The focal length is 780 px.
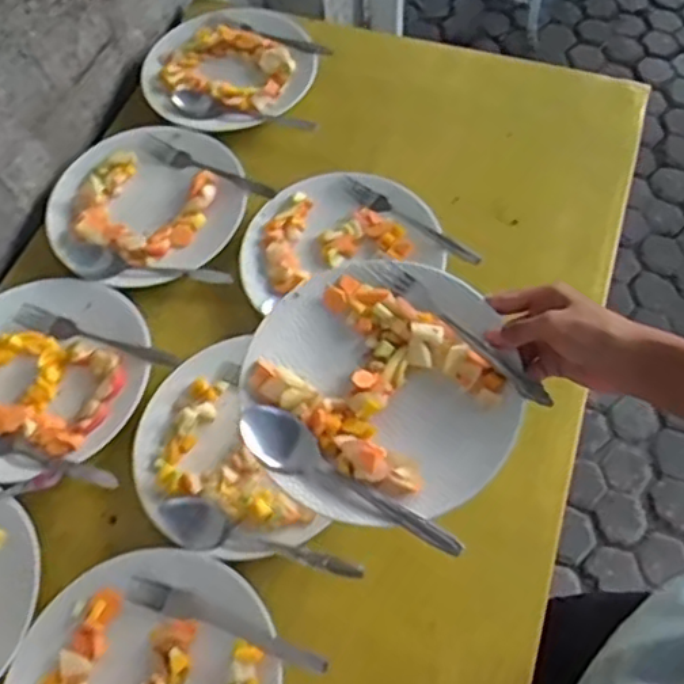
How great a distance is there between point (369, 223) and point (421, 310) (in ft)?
0.77

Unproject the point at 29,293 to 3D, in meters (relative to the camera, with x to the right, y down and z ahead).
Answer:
(-0.309, -0.050, 0.800)

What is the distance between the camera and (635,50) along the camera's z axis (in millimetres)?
2034

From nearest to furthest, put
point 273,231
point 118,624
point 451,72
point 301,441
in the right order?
point 301,441 < point 118,624 < point 273,231 < point 451,72

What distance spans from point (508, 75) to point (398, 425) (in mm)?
528

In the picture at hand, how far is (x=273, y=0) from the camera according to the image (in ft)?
4.15

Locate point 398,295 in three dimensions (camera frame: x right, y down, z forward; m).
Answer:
(0.044, -0.037, 0.601)

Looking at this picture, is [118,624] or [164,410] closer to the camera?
[118,624]

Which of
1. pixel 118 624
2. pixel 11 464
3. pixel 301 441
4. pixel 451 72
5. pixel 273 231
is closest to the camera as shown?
pixel 301 441

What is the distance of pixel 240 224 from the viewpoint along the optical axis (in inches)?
32.30

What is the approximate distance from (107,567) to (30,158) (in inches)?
17.22

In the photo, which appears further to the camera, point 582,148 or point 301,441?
point 582,148

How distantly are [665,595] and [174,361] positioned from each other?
46.3 centimetres

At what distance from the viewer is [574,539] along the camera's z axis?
4.685 feet

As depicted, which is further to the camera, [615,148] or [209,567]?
[615,148]

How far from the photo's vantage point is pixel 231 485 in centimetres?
68.8

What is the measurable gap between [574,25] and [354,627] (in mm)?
1940

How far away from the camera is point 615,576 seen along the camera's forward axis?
1399mm

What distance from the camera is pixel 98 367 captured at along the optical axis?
755 millimetres

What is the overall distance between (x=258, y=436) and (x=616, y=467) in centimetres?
112.9

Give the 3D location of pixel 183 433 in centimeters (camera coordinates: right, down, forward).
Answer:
(-14.0, 8.0, 71.8)

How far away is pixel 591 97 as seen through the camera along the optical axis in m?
0.87

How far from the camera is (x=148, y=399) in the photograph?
73.9 centimetres
